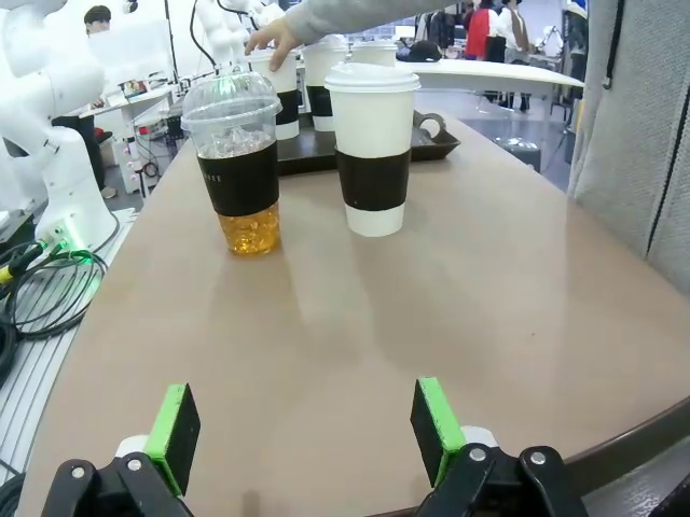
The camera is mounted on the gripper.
(1) How far is the point at (125, 204) to the point at (385, 327) (cm)? Digits only.
Solution: 295.4
(2) Relative to the camera, is the point at (125, 204) nearer than the point at (385, 327)?
Solution: No
(3) What's the depth of the point at (217, 142) in this frame (cm)? Digits only.
Solution: 30.4
(4) How far is the point at (168, 193) to the point at (649, 452) (cm)? Digits only.
Solution: 63.6
(5) Find the distance between the point at (649, 452) and the camera. Answer in cm. Digits only.
Solution: 16.9
(6) How much distance separates the camera from the point at (541, 479) (cm)? Digits only.
Solution: 8.4
